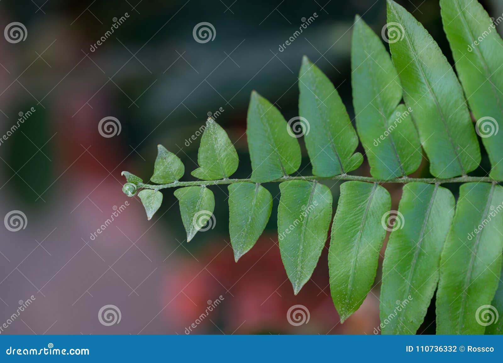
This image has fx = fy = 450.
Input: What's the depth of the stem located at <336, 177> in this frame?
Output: about 0.100m
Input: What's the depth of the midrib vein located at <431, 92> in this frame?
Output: about 0.095m
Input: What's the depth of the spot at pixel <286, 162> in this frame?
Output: about 0.099m
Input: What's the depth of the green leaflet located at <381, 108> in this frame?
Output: about 0.095m
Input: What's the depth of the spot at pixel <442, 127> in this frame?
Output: about 0.096m
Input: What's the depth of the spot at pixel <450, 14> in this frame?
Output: about 0.093m
